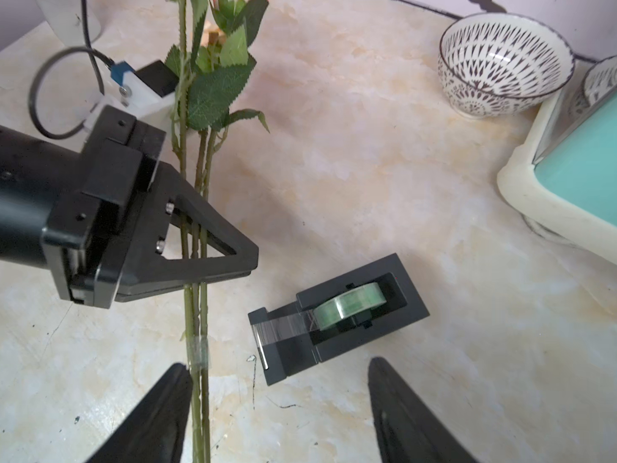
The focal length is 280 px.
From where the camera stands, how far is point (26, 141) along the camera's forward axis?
0.367 feet

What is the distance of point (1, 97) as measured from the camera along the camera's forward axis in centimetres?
34.3

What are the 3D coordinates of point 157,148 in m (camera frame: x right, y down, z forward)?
(-0.073, -0.037, 0.128)

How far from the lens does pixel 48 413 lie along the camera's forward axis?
21.5cm

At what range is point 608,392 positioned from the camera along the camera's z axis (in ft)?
0.778

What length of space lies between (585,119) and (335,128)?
0.199 metres

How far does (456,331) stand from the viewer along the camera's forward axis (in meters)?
0.249

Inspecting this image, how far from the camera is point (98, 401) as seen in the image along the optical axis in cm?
21.9

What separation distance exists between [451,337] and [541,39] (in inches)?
11.48

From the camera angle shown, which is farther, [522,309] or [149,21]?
[149,21]

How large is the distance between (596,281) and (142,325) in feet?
1.275

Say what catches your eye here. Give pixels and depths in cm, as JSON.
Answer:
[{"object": "tape roll", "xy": [349, 306], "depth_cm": 18.6}]

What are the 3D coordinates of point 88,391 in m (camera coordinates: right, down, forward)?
(-0.182, 0.122, 0.222)

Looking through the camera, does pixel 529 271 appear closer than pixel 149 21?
Yes

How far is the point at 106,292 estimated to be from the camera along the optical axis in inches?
4.96

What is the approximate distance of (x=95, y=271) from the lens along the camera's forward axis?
0.390ft

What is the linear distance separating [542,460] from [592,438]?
0.127 feet
